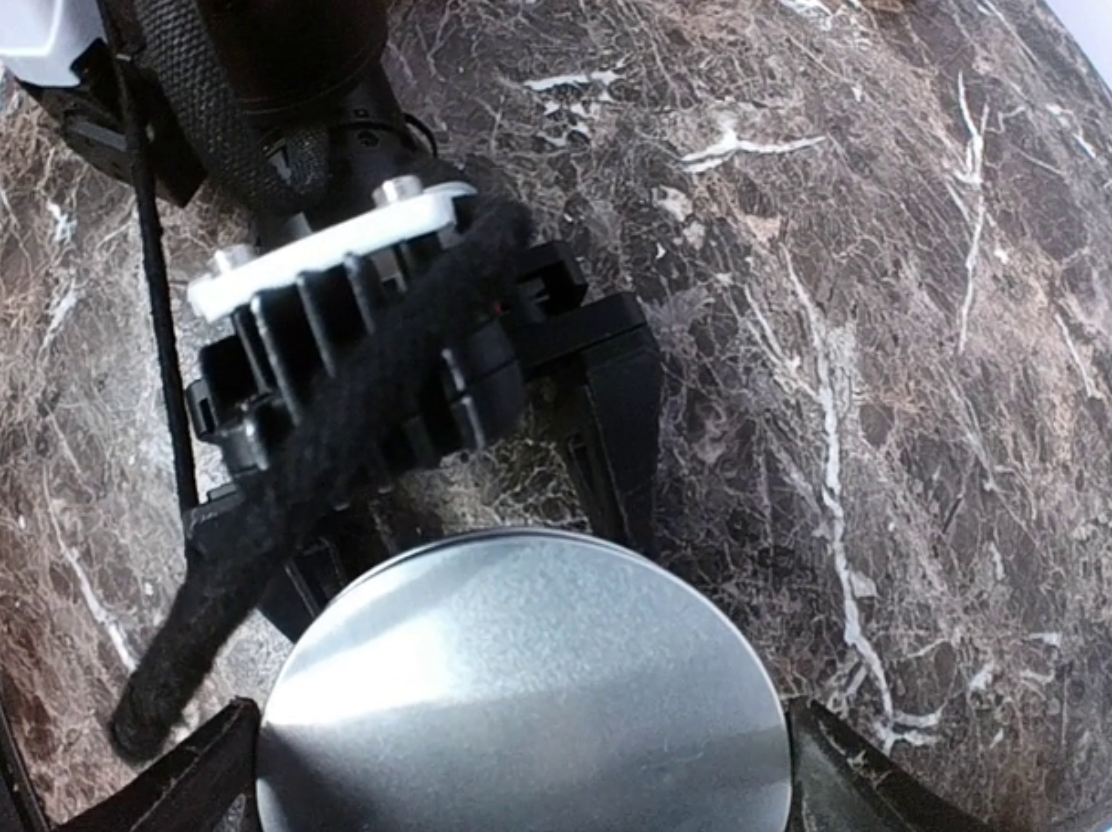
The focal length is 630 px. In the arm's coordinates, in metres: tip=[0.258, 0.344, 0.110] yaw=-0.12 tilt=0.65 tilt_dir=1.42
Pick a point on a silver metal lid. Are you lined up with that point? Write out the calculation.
Silver metal lid: at (510, 692)
Where the gripper would land if it went straight down: (522, 741)
Gap right in the image ≈ -0.001 m
Gap up in the image ≈ 0.011 m
Image right, in the arm's axes = (cos(yaw), sin(yaw)) = (cos(-0.12), sin(-0.12)) = (0.993, -0.120)
Image up, in the arm's axes = (-sin(yaw), cos(yaw)) = (0.120, 0.993)
Move = gap right * image right + gap up * image up = -0.001 * (0.993, -0.120) + 0.011 * (0.120, 0.993) = (0.000, 0.011) m
New position = tip + move = (0.258, 0.344) + (0.000, 0.011) = (0.258, 0.355) m
Distance to move = sqrt(0.000^2 + 0.011^2) = 0.011 m
Lined up (within 0.02 m)? 0.011 < 0.02, so yes
